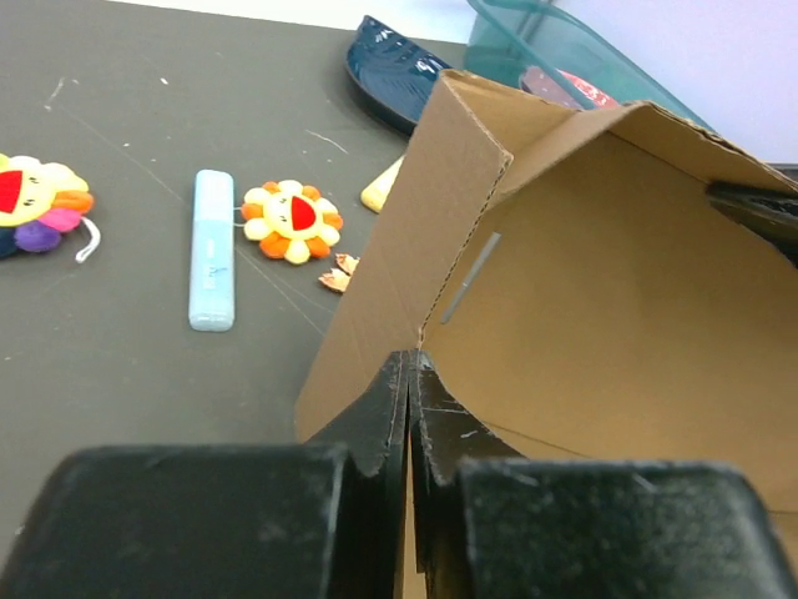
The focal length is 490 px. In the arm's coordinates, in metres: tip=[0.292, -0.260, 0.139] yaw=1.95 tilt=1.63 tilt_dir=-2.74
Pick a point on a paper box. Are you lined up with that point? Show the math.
Paper box: pixel (599, 287)
Where the gripper would land, going straight down: (408, 363)
Error right in the picture ≈ 0.106 m
Error up in the picture ≈ 0.085 m
Picture right, in the arm's axes = (cos(yaw), sin(yaw)) = (cos(1.95), sin(1.95)) = (-0.370, 0.929)
Picture up, in the arm's axes = (-sin(yaw), cos(yaw)) = (-0.929, -0.370)
Move = error right × picture right + error up × picture up = 0.106 × (-0.370, 0.929) + 0.085 × (-0.929, -0.370) = (-0.118, 0.067) m
Goal = tip + move = (0.292, -0.260) + (-0.118, 0.067) = (0.174, -0.193) m
Length of the move = √((-0.118)² + 0.067²) = 0.136 m
Lined up (within 0.02 m)? 0.136 ≥ 0.02, so no
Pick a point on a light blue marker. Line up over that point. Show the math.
Light blue marker: pixel (211, 250)
Where the gripper would land, going straight down: (408, 363)
Error right in the picture ≈ -0.084 m
Error up in the picture ≈ 0.126 m
Picture right, in the arm's axes = (cos(yaw), sin(yaw)) = (cos(1.95), sin(1.95)) = (-0.370, 0.929)
Picture up, in the arm's axes = (-sin(yaw), cos(yaw)) = (-0.929, -0.370)
Move = error right × picture right + error up × picture up = -0.084 × (-0.370, 0.929) + 0.126 × (-0.929, -0.370) = (-0.086, -0.125) m
Goal = tip + move = (0.292, -0.260) + (-0.086, -0.125) = (0.206, -0.385) m
Length of the move = √((-0.086)² + (-0.125)²) = 0.152 m
Already lined up (within 0.02 m)? 0.152 ≥ 0.02, so no
